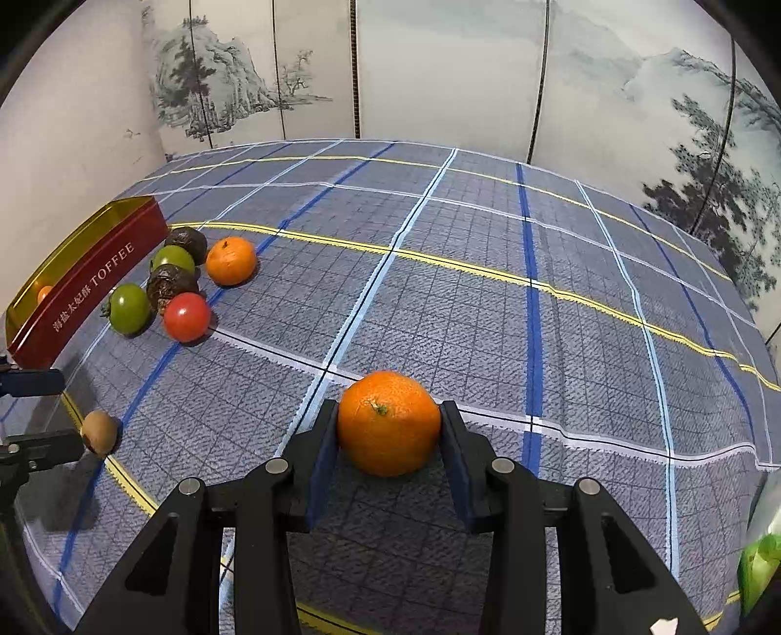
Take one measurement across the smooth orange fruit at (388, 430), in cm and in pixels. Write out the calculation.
True span: about 4.0 cm
Edge pixels: (388, 370), (388, 476)
Span in the image = 476 - 370 = 106 px
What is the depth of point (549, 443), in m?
0.119
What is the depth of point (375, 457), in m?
0.099
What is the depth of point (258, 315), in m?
0.175
